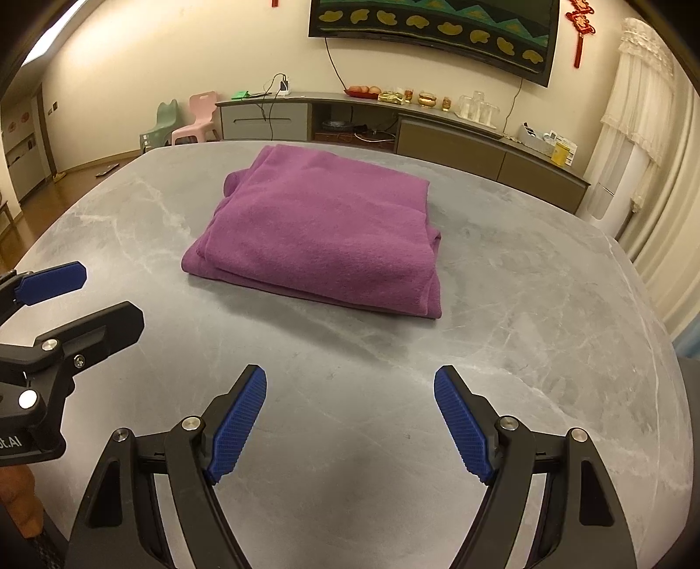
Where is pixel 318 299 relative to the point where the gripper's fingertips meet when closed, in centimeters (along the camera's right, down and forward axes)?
(-2.4, -3.7, 7.5)

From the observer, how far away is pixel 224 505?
0.104 m

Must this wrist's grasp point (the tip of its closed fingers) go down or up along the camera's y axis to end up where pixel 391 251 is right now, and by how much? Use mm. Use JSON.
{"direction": "up", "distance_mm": 69}

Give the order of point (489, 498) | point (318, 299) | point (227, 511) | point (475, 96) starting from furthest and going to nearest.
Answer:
1. point (475, 96)
2. point (318, 299)
3. point (227, 511)
4. point (489, 498)

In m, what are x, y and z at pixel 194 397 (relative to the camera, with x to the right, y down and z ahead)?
(-0.099, 0.062, 0.145)

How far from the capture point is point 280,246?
190mm

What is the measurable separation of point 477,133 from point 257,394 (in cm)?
174.0

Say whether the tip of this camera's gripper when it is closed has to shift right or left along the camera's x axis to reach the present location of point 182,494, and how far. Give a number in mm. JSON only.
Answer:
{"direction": "left", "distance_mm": 38}

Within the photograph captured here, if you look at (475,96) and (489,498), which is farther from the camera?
(475,96)

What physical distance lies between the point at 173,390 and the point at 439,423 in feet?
0.568

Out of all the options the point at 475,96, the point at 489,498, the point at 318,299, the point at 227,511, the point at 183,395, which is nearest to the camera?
the point at 489,498

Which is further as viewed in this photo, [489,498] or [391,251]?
[391,251]

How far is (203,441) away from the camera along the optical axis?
60 mm

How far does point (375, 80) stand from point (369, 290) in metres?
1.881

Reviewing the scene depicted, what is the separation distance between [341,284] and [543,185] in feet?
5.906

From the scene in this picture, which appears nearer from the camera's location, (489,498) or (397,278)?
(489,498)

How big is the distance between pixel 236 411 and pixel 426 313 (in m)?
0.153

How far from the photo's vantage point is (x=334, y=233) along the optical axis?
19.3cm

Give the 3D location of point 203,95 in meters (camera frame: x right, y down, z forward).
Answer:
(-1.156, -1.622, 1.449)

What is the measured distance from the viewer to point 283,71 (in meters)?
1.363

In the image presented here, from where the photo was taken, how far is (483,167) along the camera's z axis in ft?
4.445

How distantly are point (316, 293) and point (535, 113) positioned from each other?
2.067 meters

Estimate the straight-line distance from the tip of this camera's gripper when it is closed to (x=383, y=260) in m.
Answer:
0.083

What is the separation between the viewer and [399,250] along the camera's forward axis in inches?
7.19

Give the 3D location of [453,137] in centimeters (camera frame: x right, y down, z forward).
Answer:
(60.9, -94.6, 128.5)

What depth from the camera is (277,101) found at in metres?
1.300

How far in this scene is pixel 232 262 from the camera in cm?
19.5
